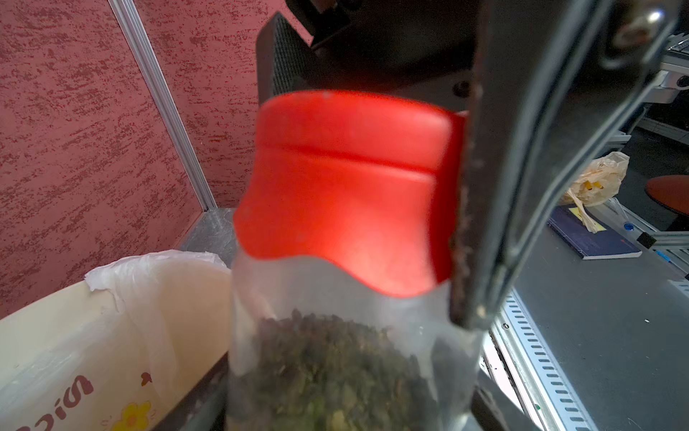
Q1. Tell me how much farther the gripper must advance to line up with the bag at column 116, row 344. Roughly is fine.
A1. About 10 cm

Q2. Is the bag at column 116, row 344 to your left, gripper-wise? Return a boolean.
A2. True

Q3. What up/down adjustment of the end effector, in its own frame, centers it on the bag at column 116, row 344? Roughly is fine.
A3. Down: 13 cm

